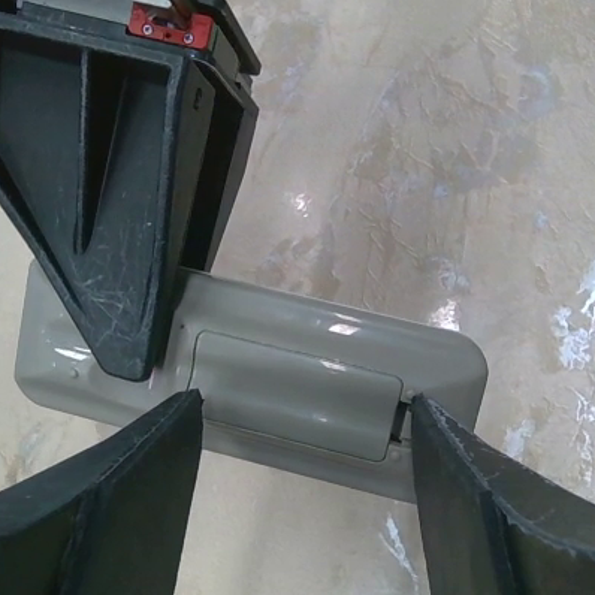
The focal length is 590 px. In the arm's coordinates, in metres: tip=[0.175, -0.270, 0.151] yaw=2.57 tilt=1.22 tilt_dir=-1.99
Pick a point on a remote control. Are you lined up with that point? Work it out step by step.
Remote control: pixel (298, 387)
Going straight down, the gripper lands at: (306, 412)
Gap right in the picture ≈ -0.002 m
Gap up in the picture ≈ 0.006 m
Picture right, in the arm's axes = (cos(yaw), sin(yaw)) = (cos(2.57), sin(2.57)) = (-0.841, 0.541)
Picture up, in the arm's axes = (-sin(yaw), cos(yaw)) = (-0.541, -0.841)
Move = gap right × picture right + gap up × picture up = -0.002 × (-0.841, 0.541) + 0.006 × (-0.541, -0.841) = (-0.002, -0.006) m
Target = tip + move = (0.175, -0.270) + (-0.002, -0.006) = (0.173, -0.276) m
Length of the move = √((-0.002)² + (-0.006)²) = 0.006 m
Lined up (within 0.02 m)? 0.006 < 0.02, so yes
